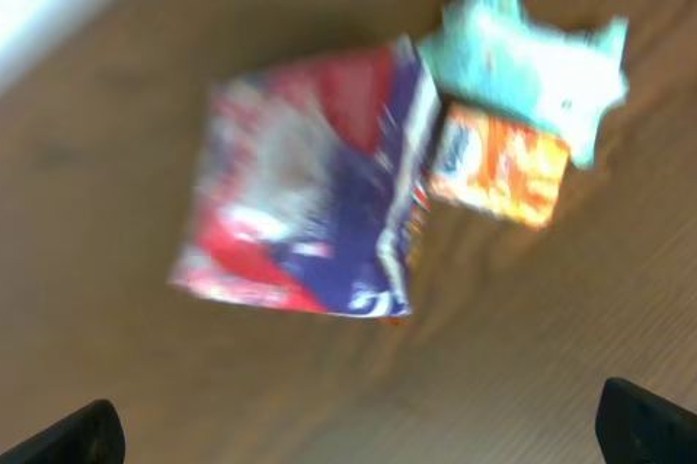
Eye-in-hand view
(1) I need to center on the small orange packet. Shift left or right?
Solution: right
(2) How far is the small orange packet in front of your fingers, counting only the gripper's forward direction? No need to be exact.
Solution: 229 millimeters
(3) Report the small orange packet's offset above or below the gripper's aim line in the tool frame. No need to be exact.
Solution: up: 4 millimeters
